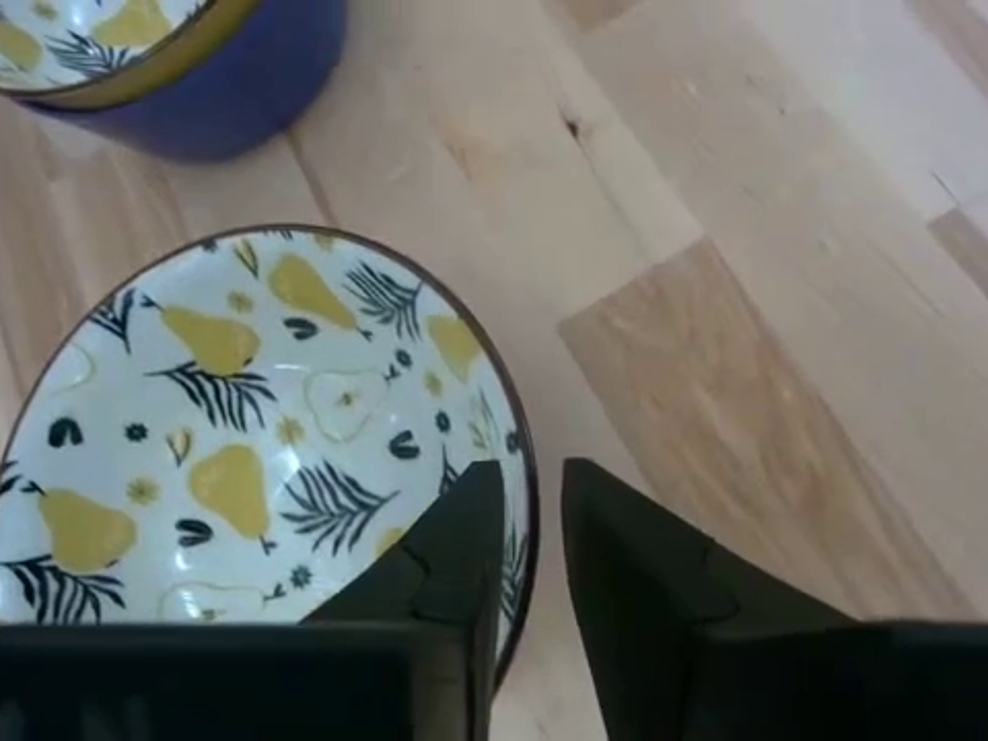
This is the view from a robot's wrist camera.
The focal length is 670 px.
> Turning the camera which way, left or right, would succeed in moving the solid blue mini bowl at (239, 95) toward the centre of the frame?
Left
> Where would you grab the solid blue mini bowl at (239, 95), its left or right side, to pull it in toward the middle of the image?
Right
